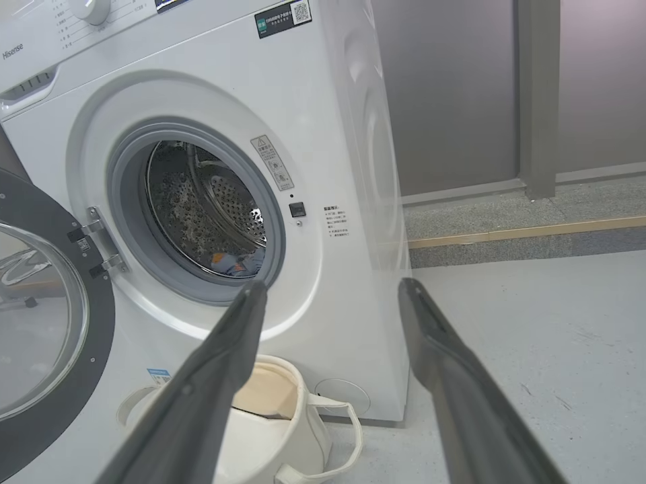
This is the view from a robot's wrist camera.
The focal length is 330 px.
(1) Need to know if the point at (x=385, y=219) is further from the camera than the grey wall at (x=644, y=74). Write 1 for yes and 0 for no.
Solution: 0
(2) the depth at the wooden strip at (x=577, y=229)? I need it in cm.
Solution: Around 98.0 centimeters.
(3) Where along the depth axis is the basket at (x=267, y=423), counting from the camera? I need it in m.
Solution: I'd say 0.656 meters.
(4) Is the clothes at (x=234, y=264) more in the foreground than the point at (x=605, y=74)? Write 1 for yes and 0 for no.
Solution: 1
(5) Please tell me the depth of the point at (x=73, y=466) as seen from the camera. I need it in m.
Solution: It's roughly 0.770 meters from the lens.
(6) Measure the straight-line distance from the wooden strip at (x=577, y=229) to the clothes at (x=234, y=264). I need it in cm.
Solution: Somewhere around 101.1 centimeters.
